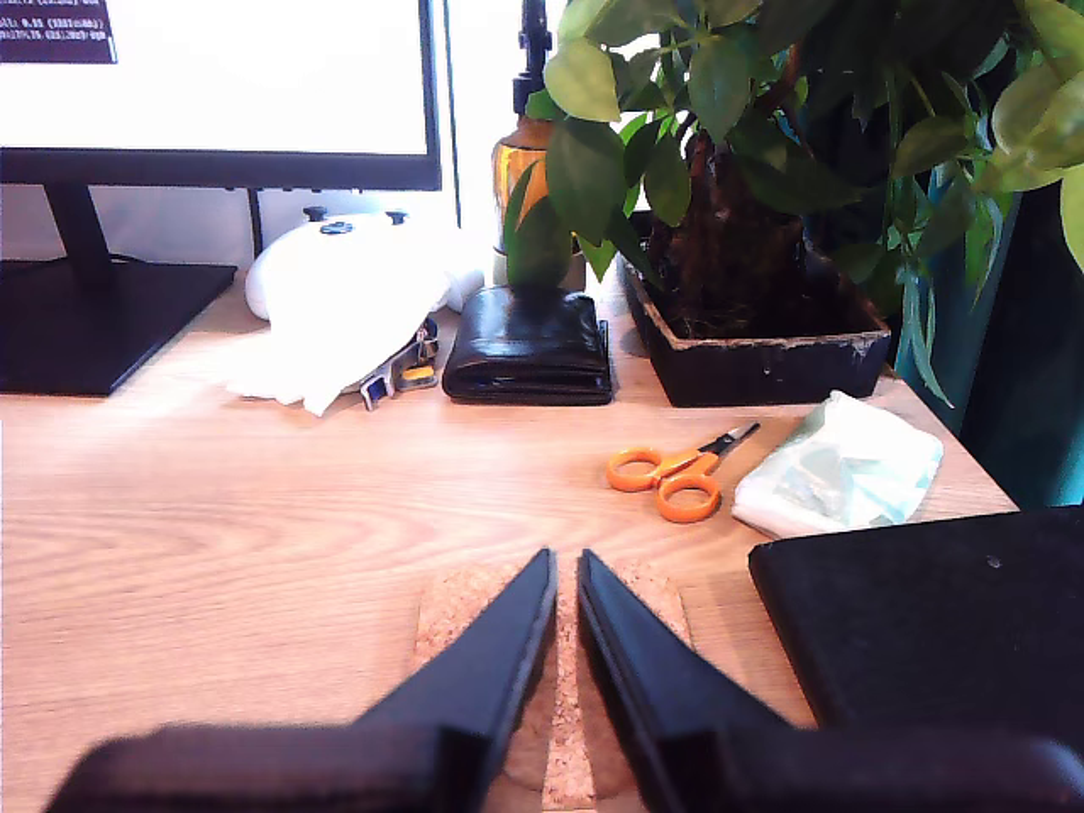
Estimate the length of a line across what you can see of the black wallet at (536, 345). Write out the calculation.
Actual size ≈ 8.9 cm
Edges: (454, 345), (607, 345)
Size in the image = 607 - 454 = 153 px
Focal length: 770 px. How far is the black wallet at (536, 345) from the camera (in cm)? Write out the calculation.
Distance = focal length * actual size / size in the image = 770 * 8.9 / 153 = 44.8 cm
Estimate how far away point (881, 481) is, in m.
0.335
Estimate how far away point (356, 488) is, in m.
0.365
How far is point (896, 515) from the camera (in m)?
0.320
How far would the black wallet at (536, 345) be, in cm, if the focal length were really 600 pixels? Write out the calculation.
Distance = focal length * actual size / size in the image = 600 * 8.9 / 153 = 34.9 cm
